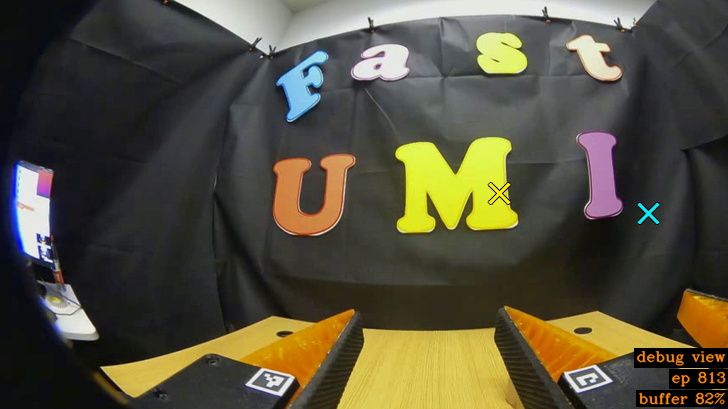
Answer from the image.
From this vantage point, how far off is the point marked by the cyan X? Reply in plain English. Approximately 0.331m.
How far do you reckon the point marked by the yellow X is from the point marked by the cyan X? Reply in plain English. Around 0.356m, point to point.
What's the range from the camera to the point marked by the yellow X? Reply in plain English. That's 0.462m.
